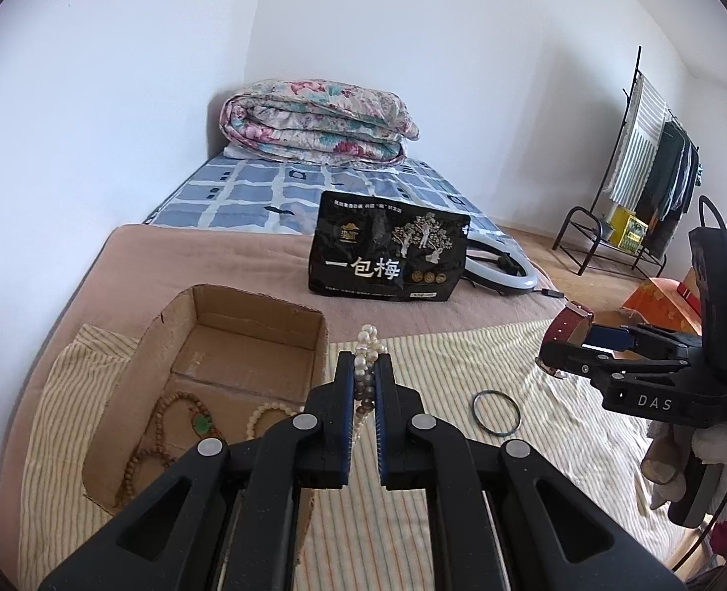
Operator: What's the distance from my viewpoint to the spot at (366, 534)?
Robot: 0.204 metres
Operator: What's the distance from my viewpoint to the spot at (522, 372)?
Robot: 0.395 metres
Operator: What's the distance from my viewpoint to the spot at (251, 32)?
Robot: 0.987 metres
